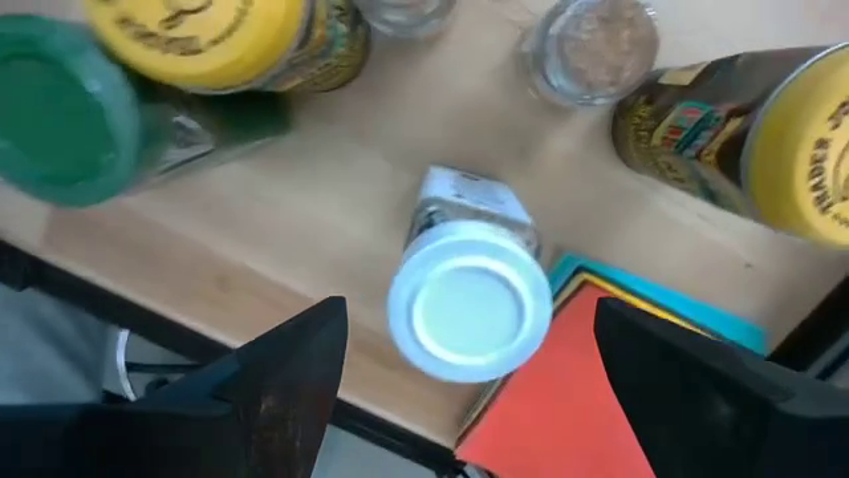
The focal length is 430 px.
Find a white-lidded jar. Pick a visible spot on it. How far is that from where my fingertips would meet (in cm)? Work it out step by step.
Where the fingertips would meet: at (474, 315), depth ≈ 10.9 cm
White-lidded jar: at (467, 307), depth ≈ 11.6 cm
Forward = object depth - fingertip depth = 11.6 - 10.9 = 0.7 cm
Right of the fingertips ≈ -0.1 cm
Down from the fingertips ≈ -0.1 cm
Distance = sqrt(forward^2 + right^2 + down^2) = sqrt(0.7^2 + (-0.1)^2 + (-0.1)^2) = 0.7 cm
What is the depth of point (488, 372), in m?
0.121
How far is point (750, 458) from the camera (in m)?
0.061
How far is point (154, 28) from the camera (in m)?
0.092
